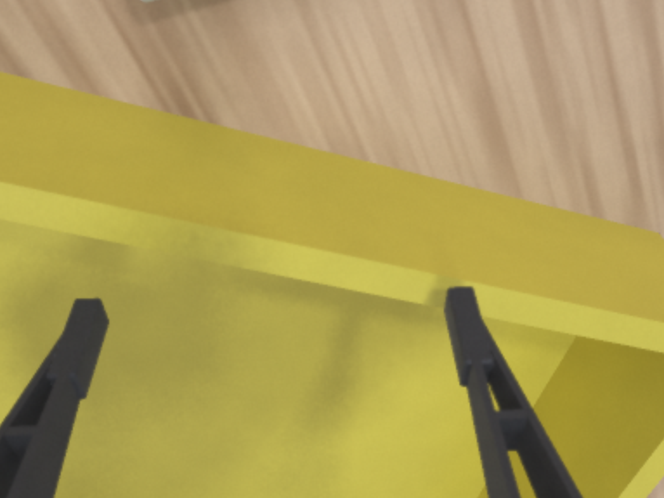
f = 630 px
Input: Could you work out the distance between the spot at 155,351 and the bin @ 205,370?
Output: Looks like 1.7 cm.
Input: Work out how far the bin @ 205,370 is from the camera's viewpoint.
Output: 20.6 cm, roughly.
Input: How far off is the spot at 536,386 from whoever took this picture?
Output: 22.0 cm or so.
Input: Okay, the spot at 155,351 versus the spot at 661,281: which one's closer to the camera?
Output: the spot at 661,281
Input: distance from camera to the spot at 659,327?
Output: The camera is 14.5 cm from the spot at 659,327.
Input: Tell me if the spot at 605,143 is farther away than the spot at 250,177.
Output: yep
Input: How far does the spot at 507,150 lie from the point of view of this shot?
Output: It's 17.4 cm away.
